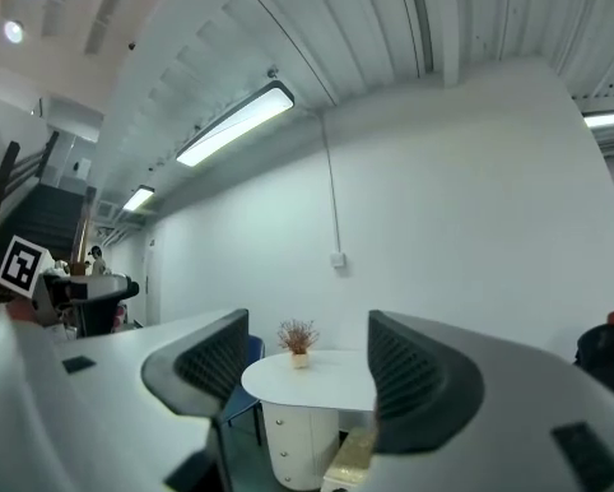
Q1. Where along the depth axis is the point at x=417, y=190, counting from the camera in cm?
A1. 105 cm.

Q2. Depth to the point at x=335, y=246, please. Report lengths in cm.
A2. 130 cm.

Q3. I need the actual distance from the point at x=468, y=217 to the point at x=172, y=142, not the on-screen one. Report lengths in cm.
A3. 266 cm.

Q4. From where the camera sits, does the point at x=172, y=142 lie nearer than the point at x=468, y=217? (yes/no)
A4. No.

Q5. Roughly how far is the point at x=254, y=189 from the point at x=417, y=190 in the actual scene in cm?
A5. 141 cm.

